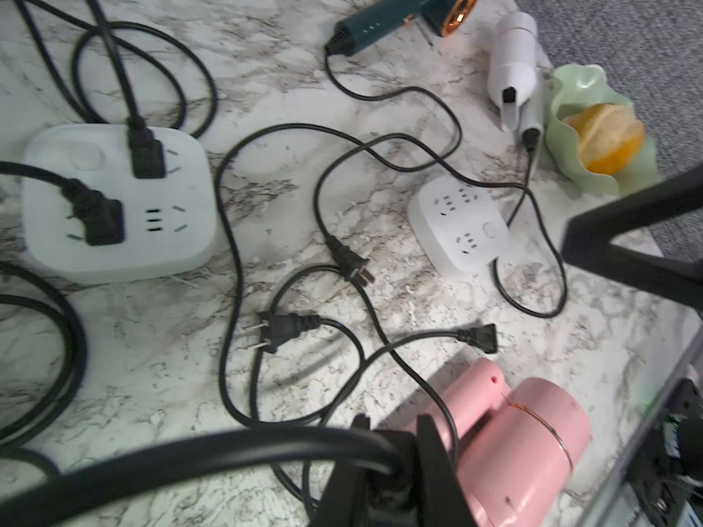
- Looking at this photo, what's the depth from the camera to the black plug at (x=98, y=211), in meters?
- The camera is 0.178 meters from the black plug at (x=98, y=211).
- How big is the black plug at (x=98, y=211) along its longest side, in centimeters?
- around 3.6 centimeters
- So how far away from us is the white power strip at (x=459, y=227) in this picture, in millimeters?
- It's roughly 316 millimeters from the lens.
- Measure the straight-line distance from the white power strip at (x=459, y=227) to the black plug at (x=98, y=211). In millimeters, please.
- Around 272 millimeters, point to point.
